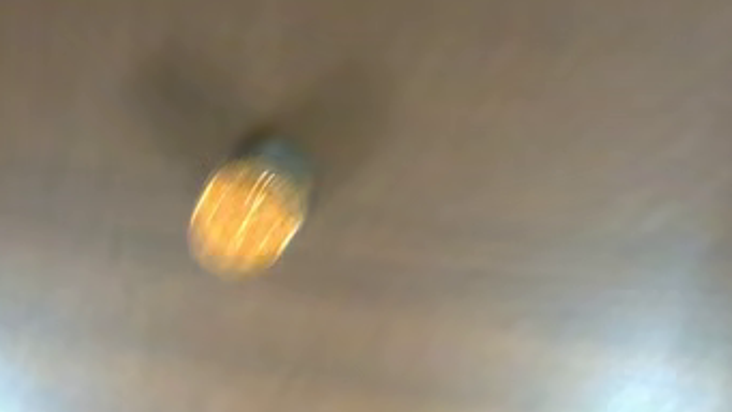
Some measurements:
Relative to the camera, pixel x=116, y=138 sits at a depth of 318 mm.
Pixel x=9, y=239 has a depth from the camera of 328 mm.
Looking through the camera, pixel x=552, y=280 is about 327 mm away.
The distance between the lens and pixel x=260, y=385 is 342 mm.
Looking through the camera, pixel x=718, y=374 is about 337 mm away.
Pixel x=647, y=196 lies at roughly 318 mm from the camera.
